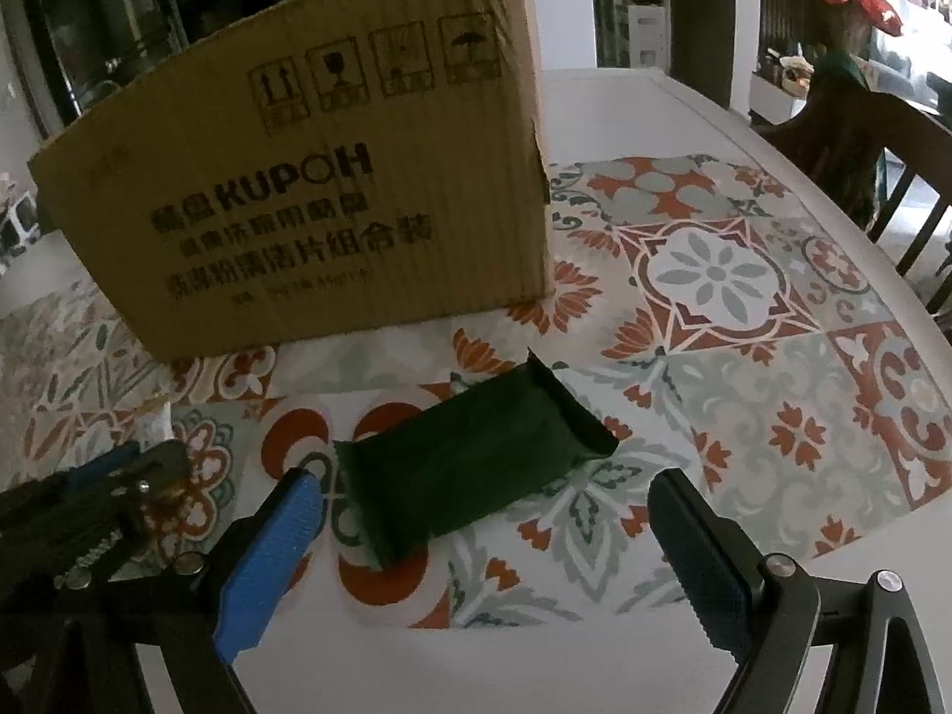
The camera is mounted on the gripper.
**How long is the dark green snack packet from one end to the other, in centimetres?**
About 8.7cm.

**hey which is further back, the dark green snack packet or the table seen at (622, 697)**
The dark green snack packet is further away.

